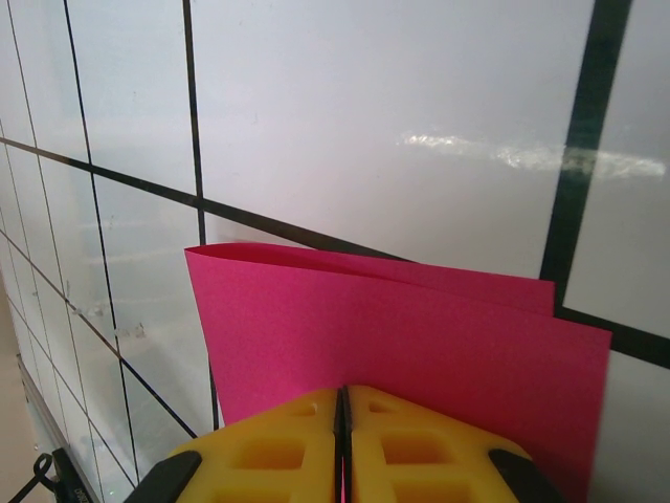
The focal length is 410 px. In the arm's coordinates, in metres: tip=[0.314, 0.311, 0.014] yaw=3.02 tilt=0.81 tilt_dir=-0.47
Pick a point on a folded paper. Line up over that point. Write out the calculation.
Folded paper: pixel (398, 326)
Spot straight below the gripper: (353, 403)
Offset right in the picture ≈ 0.013 m
Offset up in the picture ≈ 0.023 m
Picture right, in the arm's axes = (cos(yaw), sin(yaw)) = (cos(3.02), sin(3.02)) = (-0.993, 0.121)
Picture up, in the arm's axes = (-sin(yaw), cos(yaw)) = (-0.121, -0.993)
Move = offset right · picture right + offset up · picture up = 0.013 · (-0.993, 0.121) + 0.023 · (-0.121, -0.993) = (-0.016, -0.021) m
Goal = tip + move = (0.314, 0.311) + (-0.016, -0.021) = (0.298, 0.290) m
Distance to move = √((-0.016)² + (-0.021)²) = 0.026 m
Lined up before the move (within 0.02 m)? 0.026 ≥ 0.02, so no
